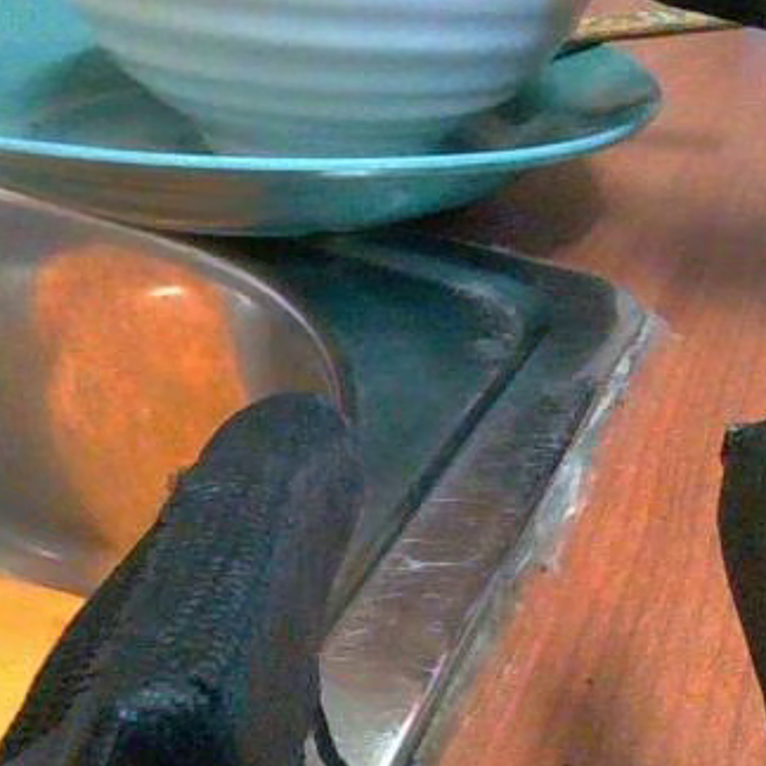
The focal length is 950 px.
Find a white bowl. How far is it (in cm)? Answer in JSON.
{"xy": [310, 22], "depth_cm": 20.6}
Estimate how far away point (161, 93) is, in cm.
24.1
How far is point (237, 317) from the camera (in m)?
0.245
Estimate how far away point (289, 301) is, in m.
0.233
